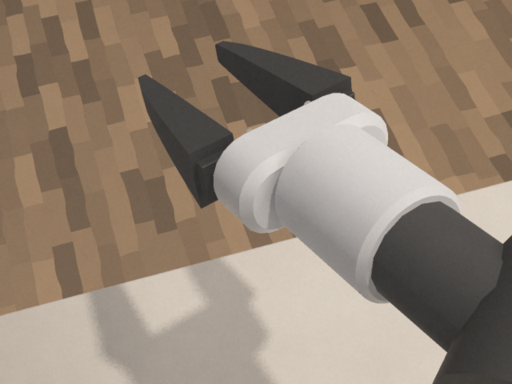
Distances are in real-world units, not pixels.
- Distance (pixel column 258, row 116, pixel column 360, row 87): 0.7 feet
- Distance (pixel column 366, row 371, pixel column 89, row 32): 4.3 feet
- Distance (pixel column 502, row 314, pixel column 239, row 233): 3.8 feet
